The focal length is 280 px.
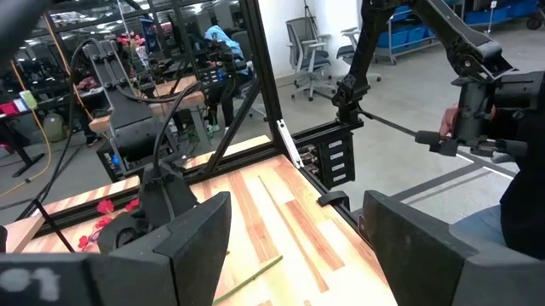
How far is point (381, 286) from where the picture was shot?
0.397 m

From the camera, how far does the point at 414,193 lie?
6.035 feet

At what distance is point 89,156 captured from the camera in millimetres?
3666

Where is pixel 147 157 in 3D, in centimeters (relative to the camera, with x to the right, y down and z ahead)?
(-17.7, 0.3, 38.5)

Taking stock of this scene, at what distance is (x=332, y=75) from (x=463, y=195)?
294.7cm

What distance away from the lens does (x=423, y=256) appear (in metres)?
0.070

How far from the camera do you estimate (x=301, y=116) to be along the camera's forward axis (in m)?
3.437

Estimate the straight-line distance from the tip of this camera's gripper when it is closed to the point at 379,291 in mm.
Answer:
359

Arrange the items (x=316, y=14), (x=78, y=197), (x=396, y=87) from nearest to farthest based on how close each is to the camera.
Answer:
(x=78, y=197) → (x=396, y=87) → (x=316, y=14)

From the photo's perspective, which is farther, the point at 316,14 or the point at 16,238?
the point at 316,14

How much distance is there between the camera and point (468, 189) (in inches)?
69.41

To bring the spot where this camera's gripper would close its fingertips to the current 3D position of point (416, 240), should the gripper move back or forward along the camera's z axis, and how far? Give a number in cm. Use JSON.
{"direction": "back", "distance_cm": 3.7}

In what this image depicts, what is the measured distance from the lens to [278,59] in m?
4.478

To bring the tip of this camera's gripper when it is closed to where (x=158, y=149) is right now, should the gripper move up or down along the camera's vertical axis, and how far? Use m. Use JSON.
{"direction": "up", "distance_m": 0.027}

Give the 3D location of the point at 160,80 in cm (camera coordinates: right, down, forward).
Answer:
(-105.0, -69.6, 253.6)

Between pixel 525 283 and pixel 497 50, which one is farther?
pixel 497 50

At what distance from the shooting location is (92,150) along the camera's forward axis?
3882 mm

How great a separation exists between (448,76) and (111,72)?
14.087 feet

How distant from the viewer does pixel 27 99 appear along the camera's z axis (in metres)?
3.297

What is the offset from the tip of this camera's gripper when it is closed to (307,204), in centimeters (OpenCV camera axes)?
(6.3, 8.7, 49.0)

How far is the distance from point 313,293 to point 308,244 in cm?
10.0

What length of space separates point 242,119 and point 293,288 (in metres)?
0.471

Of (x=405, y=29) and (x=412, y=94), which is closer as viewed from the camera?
(x=412, y=94)

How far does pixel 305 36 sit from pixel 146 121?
4.340 meters

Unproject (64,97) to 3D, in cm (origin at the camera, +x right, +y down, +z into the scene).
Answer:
(-274.0, -76.1, 355.9)

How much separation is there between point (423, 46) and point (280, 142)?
5.378 metres

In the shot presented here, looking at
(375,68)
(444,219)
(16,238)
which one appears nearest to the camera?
(16,238)
